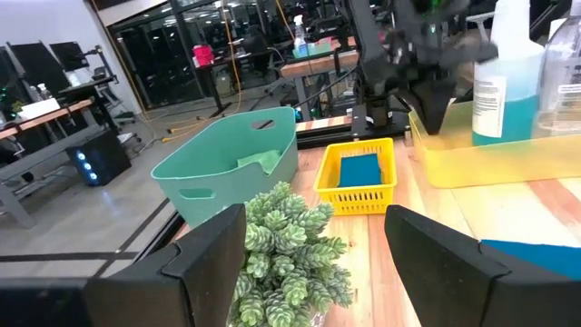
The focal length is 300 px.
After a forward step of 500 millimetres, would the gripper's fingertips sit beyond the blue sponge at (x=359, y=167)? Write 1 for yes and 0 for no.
1

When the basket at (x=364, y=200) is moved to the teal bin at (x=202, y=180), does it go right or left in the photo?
left

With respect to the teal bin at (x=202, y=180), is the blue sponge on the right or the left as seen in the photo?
right

